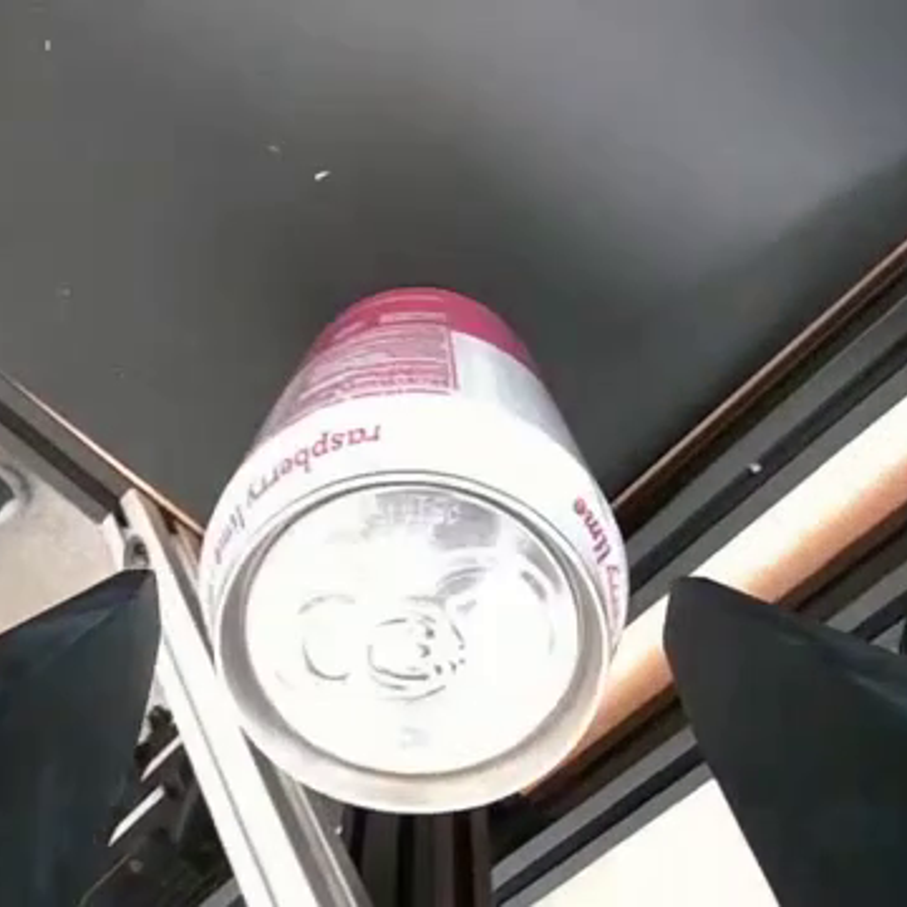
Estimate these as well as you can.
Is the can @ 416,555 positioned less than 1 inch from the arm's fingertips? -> yes
